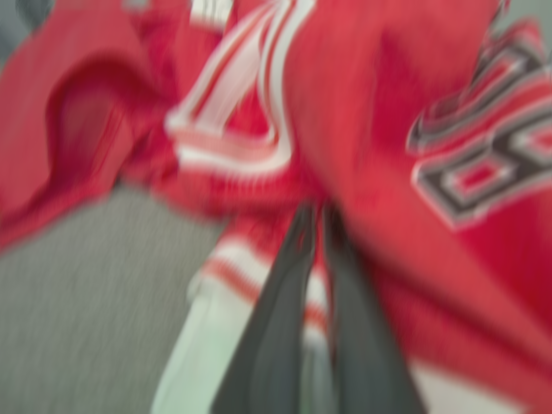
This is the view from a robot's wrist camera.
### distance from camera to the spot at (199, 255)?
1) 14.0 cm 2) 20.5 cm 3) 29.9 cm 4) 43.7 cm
1

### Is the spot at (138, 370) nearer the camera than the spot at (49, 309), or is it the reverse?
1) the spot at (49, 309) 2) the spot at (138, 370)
2

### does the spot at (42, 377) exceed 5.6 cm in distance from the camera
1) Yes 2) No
1

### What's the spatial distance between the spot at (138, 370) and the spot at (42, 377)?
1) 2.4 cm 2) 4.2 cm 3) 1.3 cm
2

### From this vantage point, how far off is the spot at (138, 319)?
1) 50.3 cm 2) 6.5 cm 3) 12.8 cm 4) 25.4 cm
3

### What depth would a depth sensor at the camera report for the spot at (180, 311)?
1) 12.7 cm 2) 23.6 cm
1

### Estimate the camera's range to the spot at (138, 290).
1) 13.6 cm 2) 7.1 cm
1

